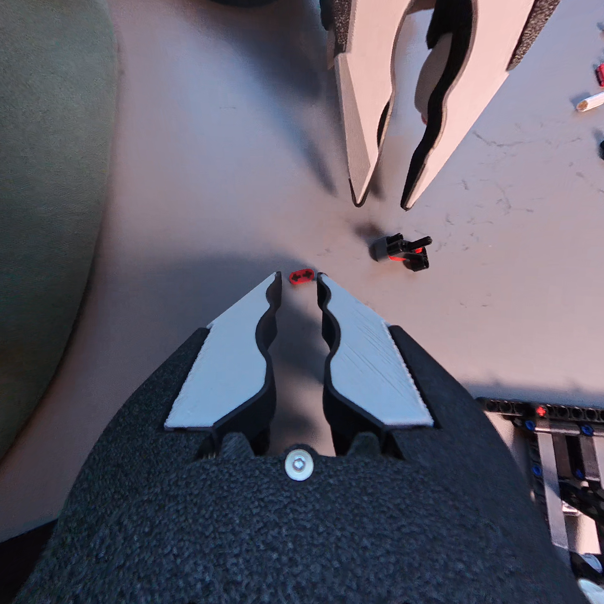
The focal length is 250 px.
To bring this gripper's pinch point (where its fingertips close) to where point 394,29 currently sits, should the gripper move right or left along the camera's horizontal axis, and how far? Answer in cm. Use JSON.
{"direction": "right", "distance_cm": 3.6}

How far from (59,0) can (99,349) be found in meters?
0.19

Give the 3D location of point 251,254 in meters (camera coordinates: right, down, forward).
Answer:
(-0.032, -0.030, 0.158)

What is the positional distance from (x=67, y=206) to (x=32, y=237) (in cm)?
2.3

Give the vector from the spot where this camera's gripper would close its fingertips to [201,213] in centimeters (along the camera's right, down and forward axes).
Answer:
(-6.3, -4.2, 0.7)

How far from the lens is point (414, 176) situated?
13.3 cm

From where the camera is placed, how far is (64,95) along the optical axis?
0.412 feet

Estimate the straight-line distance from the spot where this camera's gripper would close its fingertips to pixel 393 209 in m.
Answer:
0.08

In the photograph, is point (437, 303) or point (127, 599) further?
point (437, 303)

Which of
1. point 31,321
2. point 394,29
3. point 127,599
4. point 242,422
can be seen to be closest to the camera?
point 127,599

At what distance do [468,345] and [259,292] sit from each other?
13.2 centimetres

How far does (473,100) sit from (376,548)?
160mm

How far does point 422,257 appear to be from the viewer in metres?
0.15

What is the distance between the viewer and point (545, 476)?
135mm

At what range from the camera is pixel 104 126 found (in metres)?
0.14

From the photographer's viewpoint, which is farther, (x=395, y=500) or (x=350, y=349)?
(x=350, y=349)

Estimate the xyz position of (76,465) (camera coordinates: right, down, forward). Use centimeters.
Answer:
(-12.4, 9.0, 13.9)

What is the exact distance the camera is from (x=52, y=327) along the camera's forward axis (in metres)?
0.13

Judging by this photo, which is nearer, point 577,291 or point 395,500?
point 395,500

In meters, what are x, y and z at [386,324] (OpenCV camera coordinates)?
(0.032, 0.009, 0.097)

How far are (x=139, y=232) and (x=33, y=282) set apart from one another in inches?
2.24

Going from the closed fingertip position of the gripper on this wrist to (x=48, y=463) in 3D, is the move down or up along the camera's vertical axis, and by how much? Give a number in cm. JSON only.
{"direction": "down", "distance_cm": 10.3}

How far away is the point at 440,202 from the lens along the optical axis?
166 millimetres

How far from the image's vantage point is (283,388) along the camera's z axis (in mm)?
148

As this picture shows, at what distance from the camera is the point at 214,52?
6.83 inches

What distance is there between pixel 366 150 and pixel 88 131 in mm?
146

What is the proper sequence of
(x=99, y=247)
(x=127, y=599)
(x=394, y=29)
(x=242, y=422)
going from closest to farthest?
(x=127, y=599)
(x=242, y=422)
(x=394, y=29)
(x=99, y=247)
